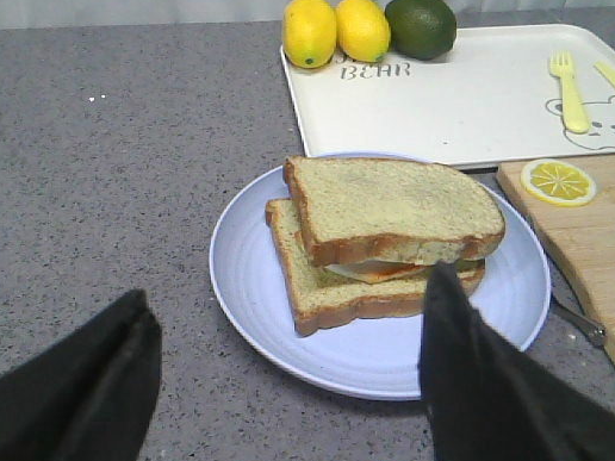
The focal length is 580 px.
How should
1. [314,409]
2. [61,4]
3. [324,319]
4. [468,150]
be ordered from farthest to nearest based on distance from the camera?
[61,4] → [468,150] → [324,319] → [314,409]

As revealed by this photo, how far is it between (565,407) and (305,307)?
0.29 meters

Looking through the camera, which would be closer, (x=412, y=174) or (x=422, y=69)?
(x=412, y=174)

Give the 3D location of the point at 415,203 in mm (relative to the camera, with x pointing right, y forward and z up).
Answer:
(73, 397, 19)

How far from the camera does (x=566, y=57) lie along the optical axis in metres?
0.66

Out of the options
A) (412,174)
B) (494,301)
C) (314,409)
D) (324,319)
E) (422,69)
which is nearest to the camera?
(314,409)

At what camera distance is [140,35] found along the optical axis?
706 mm

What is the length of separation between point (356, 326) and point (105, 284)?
0.584 ft

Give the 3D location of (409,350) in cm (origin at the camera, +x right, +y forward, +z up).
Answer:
(6.4, 37.4, -7.6)

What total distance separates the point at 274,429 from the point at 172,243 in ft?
0.56

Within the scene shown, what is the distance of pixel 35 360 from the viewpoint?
3.31 inches

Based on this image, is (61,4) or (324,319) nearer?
(324,319)

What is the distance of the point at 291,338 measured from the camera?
375 mm

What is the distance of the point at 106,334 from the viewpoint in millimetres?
92

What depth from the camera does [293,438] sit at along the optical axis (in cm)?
33.2

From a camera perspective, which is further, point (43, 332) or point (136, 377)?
point (43, 332)

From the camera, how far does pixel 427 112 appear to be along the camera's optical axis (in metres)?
0.58

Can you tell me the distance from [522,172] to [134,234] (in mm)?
316

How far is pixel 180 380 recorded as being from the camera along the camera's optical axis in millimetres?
358

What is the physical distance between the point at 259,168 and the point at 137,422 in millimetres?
423

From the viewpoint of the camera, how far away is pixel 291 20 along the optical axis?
62.0cm

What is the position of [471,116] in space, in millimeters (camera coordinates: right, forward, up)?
(162, 578, 113)

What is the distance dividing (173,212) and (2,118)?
0.755 ft
